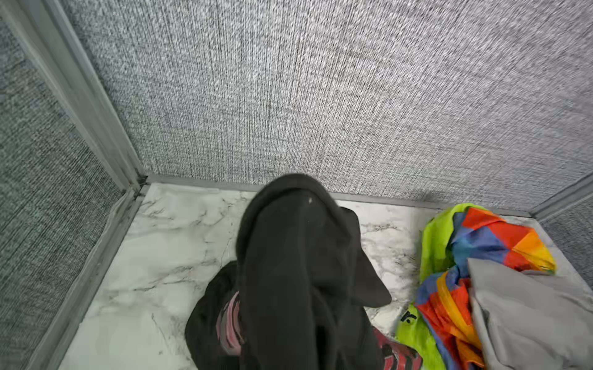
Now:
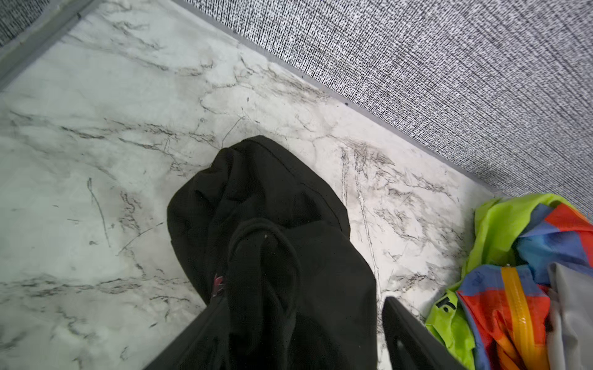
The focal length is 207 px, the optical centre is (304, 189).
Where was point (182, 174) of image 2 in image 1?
[201, 291]
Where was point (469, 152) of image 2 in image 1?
[403, 188]
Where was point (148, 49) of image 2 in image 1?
[169, 221]
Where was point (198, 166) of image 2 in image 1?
[208, 281]
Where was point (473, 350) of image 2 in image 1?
[436, 347]
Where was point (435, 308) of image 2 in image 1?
[400, 322]
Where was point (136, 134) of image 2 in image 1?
[172, 276]
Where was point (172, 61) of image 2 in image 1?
[182, 222]
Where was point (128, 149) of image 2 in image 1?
[169, 288]
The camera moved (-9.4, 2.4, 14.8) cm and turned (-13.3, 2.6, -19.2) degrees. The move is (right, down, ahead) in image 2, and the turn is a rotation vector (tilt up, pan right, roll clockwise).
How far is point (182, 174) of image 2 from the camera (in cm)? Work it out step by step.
Match in image 1: (201, 291)
Lens distortion: small, but non-square pixels can throw off triangulation
Depth ~ 21.4 cm
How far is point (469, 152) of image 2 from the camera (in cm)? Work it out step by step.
Match in image 1: (403, 188)
Lens distortion: small
With the camera's turn undone = (403, 188) rotated by (13.3, -2.6, 19.2) degrees = (396, 172)
Disparity in x = 396 - 469 = -73 px
Pixels from centre = 396 - 304 = 92 px
Depth = (focal length * move right - pixels from centre * move ahead) / disparity = (207 * (-9.4) - 92 * 14.8) / (-73) = (-1945.8 - 1361.6) / (-73) = -3307.4 / (-73) = 45.3 cm
